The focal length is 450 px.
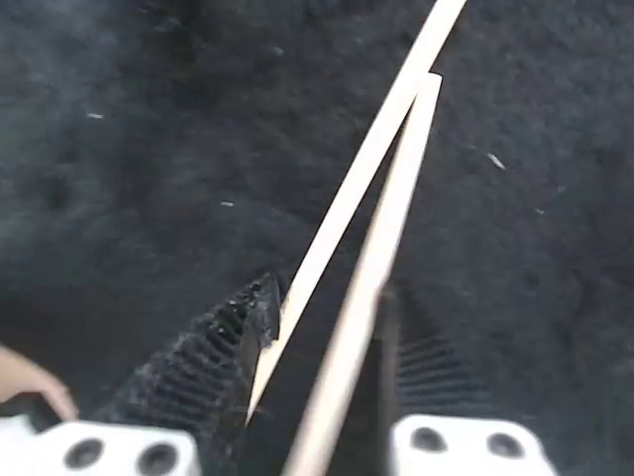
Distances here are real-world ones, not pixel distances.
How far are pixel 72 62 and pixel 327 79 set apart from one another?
67 millimetres

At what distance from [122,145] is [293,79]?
4.9 centimetres

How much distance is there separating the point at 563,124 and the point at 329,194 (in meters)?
0.06

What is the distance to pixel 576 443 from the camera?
0.437 ft

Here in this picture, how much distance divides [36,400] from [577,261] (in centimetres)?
15.7

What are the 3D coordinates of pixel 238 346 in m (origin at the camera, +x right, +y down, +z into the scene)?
(-0.016, 0.026, 0.102)

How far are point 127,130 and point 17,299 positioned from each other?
0.06m

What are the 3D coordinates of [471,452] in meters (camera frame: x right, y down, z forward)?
(0.027, 0.037, 0.075)

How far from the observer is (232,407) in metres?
0.09

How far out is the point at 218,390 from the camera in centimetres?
9.1

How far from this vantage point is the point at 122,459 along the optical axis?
2.84 inches

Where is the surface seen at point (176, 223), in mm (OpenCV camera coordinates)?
(-37, -2, 125)

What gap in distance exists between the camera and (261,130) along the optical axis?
118 millimetres

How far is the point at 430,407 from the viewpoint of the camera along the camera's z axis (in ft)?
0.28

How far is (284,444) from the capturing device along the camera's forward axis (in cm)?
13.3

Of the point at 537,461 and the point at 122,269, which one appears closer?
the point at 537,461

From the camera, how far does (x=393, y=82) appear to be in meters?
0.12

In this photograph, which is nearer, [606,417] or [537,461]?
[537,461]

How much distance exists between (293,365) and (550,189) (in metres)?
0.08

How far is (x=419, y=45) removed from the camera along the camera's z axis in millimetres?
113
